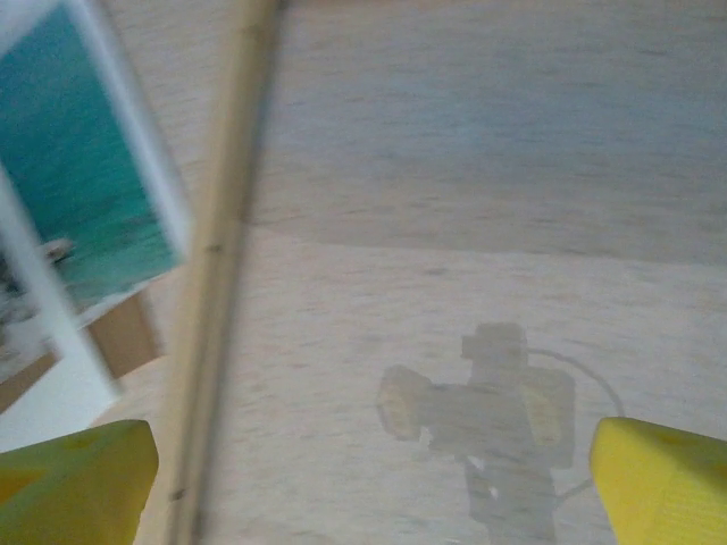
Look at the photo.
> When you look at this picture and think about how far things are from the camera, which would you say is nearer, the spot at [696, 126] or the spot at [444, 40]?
The spot at [696, 126].
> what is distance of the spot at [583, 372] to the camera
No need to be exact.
214 mm.
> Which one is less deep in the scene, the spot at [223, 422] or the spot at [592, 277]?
The spot at [592, 277].
